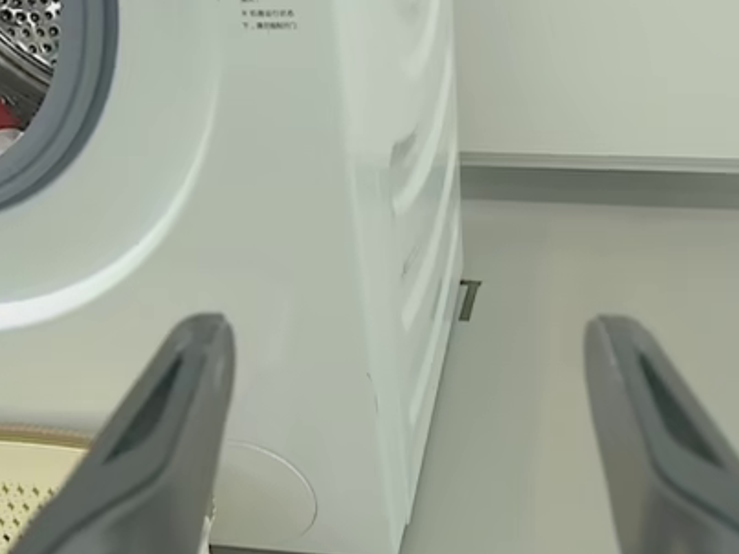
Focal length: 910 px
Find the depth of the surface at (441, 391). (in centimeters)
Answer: Depth: 83.1 centimeters.
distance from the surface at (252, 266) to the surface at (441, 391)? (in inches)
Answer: Approximately 14.2 inches.
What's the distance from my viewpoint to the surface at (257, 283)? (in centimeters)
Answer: Roughly 51.9 centimeters from the viewpoint.
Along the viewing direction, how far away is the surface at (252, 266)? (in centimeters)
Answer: Roughly 51.5 centimeters from the viewpoint.
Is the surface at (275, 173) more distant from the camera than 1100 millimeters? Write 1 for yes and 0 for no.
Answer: 0
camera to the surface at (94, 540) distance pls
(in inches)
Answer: It's roughly 3.0 inches from the lens.
